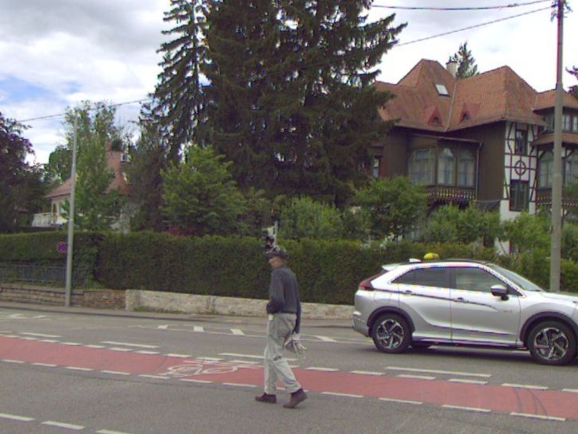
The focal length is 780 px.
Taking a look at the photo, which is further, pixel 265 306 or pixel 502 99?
pixel 502 99

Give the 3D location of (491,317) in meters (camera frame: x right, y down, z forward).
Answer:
(3.36, 1.63, 13.55)

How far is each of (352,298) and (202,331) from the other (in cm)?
379

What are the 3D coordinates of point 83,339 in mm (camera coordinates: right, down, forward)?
(-3868, 2219, 14293)

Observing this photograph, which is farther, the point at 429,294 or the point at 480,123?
the point at 480,123

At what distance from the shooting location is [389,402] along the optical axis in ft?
27.2

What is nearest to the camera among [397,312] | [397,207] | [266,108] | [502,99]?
[397,312]

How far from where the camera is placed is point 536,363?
12118 mm

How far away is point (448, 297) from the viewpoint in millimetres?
13755

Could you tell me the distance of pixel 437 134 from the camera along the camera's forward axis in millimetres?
53429

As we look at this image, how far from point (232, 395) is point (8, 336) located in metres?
7.59

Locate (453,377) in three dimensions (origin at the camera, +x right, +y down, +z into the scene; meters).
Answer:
(2.10, 2.00, 10.35)

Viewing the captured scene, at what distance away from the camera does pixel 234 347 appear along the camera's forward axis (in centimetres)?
1340

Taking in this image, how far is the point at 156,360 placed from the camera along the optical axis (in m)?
11.5

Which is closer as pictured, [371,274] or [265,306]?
[265,306]

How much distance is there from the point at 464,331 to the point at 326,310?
100 inches

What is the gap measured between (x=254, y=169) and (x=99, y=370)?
30994 mm

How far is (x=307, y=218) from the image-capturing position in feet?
118

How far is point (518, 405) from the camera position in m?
8.29

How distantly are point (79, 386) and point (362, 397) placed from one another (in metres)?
3.28

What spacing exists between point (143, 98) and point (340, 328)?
4870 centimetres

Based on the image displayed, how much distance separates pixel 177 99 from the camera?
5811 cm

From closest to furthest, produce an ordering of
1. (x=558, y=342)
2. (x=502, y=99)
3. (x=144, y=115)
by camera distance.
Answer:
(x=558, y=342)
(x=502, y=99)
(x=144, y=115)
